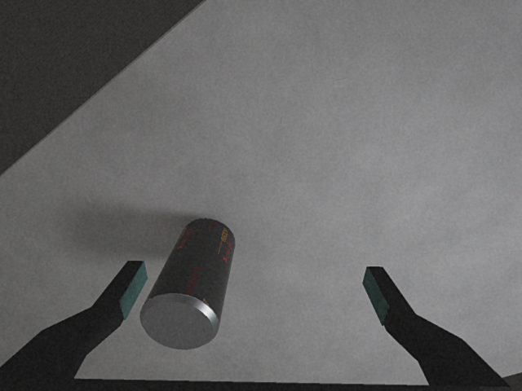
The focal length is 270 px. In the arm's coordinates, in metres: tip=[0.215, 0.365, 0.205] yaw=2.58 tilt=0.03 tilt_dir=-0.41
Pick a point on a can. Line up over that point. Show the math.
Can: pixel (191, 287)
Where the gripper would land: (263, 162)
Offset right in the picture ≈ -0.054 m
Offset up in the picture ≈ -0.072 m
Picture right, in the arm's axes = (cos(yaw), sin(yaw)) = (cos(2.58), sin(2.58)) = (-0.846, 0.533)
Picture up, in the arm's axes = (-sin(yaw), cos(yaw)) = (-0.533, -0.846)
Move = offset right × picture right + offset up × picture up = -0.054 × (-0.846, 0.533) + (-0.072) × (-0.533, -0.846) = (0.084, 0.032) m
New position = tip + move = (0.215, 0.365) + (0.084, 0.032) = (0.299, 0.397) m
Distance to move = √(0.084² + 0.032²) = 0.090 m
Lined up to begin with (within 0.02 m)? 0.090 ≥ 0.02, so no
